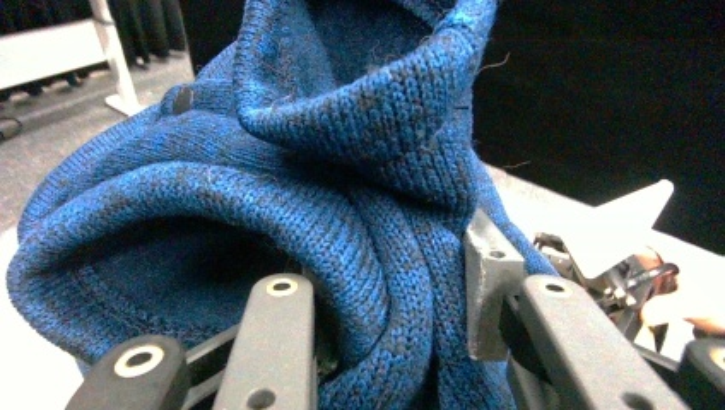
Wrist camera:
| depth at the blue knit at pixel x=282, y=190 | 8.1 cm |
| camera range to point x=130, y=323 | 9.2 cm |
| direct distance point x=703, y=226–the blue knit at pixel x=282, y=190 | 88.9 cm |
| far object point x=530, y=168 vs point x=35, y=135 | point x=35, y=135 |
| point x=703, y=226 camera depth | 68.2 cm |
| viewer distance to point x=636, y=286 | 28.5 cm |
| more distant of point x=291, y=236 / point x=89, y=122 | point x=89, y=122 |
